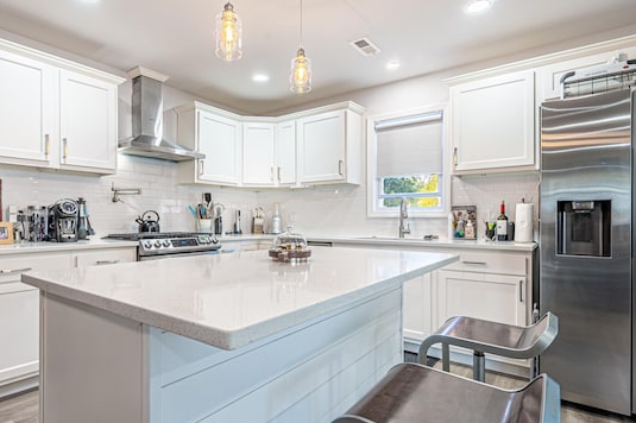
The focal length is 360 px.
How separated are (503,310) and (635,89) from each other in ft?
5.27

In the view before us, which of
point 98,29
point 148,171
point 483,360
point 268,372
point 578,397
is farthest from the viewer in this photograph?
point 148,171

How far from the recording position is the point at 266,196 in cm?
484

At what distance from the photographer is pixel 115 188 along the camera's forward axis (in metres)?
3.40

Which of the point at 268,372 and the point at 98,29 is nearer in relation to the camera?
the point at 268,372

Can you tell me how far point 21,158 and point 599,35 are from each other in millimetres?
4484

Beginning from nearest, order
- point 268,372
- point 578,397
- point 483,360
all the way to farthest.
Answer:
1. point 268,372
2. point 483,360
3. point 578,397

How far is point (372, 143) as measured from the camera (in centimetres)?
402

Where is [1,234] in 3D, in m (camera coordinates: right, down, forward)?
(-2.26, 0.17, 2.48)

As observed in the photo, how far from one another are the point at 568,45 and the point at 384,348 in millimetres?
2927

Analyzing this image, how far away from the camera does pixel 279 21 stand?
8.94 ft

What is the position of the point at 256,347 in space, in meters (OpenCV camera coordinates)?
(-0.19, 0.41, 1.07)

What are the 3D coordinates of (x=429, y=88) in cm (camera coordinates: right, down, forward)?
(111, -122, 369)

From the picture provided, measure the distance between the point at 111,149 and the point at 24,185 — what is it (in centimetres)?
70

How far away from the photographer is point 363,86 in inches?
159

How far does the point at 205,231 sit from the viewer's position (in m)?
4.07

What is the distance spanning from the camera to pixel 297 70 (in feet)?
6.51

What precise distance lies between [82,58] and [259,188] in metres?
2.15

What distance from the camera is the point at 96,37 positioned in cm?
290

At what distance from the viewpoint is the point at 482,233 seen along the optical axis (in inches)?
131

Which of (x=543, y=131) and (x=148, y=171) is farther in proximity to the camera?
(x=148, y=171)

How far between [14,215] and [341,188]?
304 cm

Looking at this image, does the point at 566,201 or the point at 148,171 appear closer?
the point at 566,201
